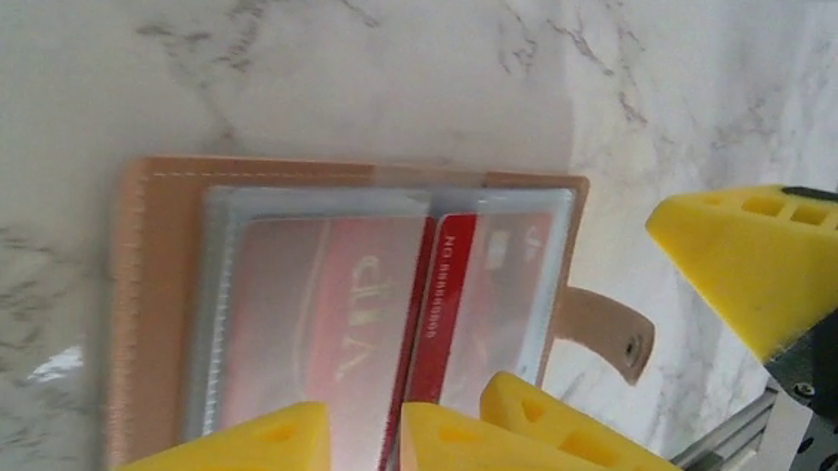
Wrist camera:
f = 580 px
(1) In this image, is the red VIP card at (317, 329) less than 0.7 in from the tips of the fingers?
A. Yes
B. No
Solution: B
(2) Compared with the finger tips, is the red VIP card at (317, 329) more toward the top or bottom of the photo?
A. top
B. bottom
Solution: A
